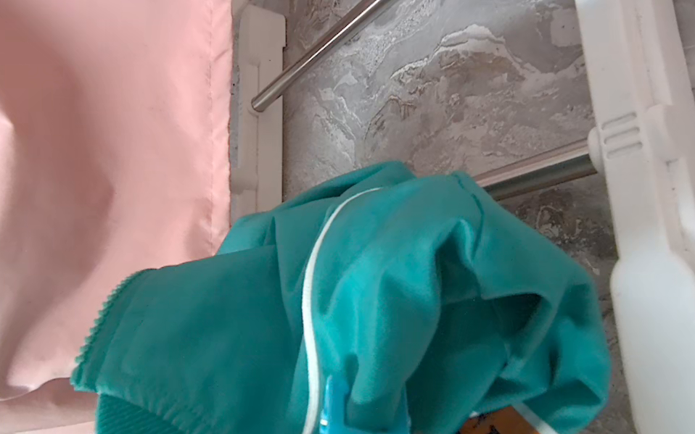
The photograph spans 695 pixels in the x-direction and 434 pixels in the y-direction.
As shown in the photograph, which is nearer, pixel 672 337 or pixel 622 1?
pixel 672 337

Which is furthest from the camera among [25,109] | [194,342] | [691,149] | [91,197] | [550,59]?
[91,197]

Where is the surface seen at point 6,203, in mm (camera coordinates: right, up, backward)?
(-218, 9, -324)

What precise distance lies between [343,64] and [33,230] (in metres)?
0.269

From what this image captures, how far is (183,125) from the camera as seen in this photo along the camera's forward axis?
0.381m

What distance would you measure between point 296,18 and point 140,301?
427 millimetres

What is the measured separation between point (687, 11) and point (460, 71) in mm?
139

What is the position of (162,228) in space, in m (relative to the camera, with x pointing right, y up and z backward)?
(-0.145, -0.007, -0.394)

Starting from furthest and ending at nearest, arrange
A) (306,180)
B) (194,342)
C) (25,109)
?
(306,180), (25,109), (194,342)

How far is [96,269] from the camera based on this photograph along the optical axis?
380 mm

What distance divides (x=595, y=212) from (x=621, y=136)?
0.060 metres

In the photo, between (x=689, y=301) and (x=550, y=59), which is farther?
(x=550, y=59)

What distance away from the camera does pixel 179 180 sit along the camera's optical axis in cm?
39.3

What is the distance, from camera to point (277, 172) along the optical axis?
1.683 feet

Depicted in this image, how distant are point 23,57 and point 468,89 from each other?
28.9cm

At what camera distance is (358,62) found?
0.422 metres

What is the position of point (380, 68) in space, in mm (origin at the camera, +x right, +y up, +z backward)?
(28, 115, -395)

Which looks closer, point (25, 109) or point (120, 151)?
point (25, 109)

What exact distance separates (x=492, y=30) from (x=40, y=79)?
297 millimetres

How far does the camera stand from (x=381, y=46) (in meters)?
0.397

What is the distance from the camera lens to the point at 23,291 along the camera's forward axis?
13.70 inches

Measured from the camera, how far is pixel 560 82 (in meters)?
0.263

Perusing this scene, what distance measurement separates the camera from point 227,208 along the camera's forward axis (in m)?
0.403
